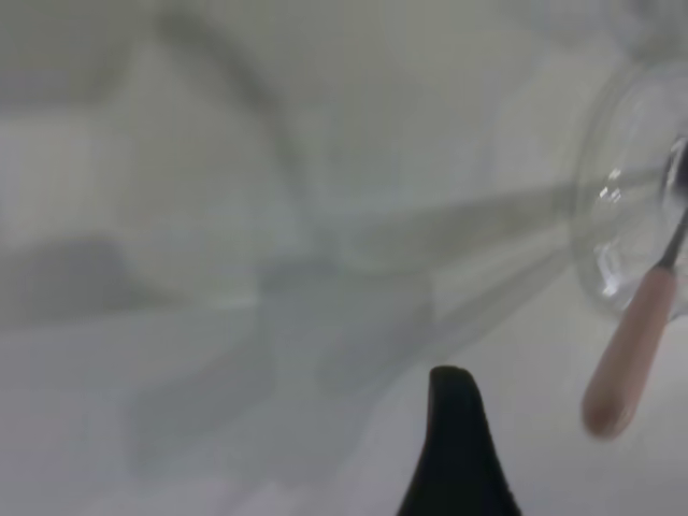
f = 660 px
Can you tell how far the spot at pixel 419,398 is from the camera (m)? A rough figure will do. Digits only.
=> 0.19
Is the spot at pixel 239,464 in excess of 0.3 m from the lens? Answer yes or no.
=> No
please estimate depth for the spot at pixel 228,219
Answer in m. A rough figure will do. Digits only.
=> 0.15
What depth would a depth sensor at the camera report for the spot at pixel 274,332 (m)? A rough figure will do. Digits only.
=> 0.16
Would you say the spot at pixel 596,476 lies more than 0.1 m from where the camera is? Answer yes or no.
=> Yes
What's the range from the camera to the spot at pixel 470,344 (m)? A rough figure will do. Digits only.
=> 0.20
